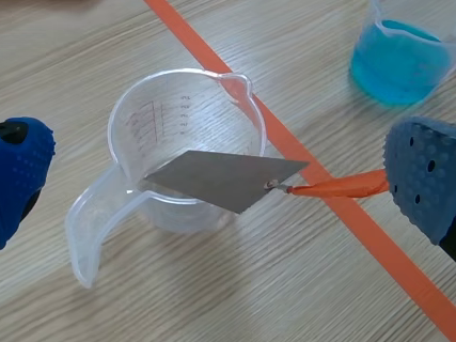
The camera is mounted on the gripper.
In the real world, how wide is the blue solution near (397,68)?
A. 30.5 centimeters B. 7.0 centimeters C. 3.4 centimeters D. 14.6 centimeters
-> B. 7.0 centimeters
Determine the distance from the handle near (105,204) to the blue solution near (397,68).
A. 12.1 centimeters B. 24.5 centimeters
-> B. 24.5 centimeters
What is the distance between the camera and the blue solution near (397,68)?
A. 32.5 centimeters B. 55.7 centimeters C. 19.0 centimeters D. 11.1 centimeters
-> A. 32.5 centimeters
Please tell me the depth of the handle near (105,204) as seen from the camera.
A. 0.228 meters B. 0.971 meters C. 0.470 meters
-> A. 0.228 meters
